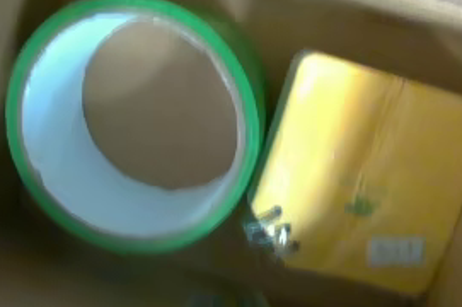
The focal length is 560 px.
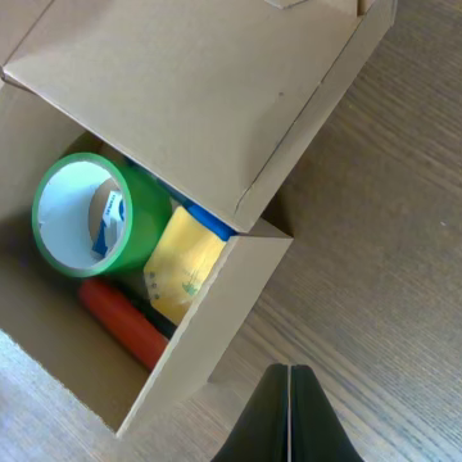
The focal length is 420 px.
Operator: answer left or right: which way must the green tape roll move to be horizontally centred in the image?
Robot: right
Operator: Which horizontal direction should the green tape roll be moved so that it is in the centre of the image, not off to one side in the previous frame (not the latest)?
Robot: right
